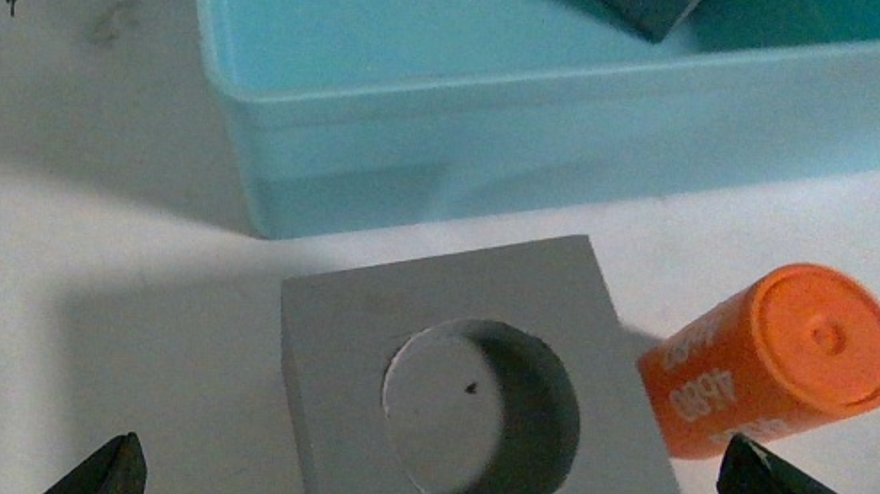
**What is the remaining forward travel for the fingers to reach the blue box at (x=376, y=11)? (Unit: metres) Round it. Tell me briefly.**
0.27 m ahead.

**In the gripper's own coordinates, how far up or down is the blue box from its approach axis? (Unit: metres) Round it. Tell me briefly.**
Looks like 0.02 m up.

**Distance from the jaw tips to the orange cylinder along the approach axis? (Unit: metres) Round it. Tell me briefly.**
Approximately 0.08 m.

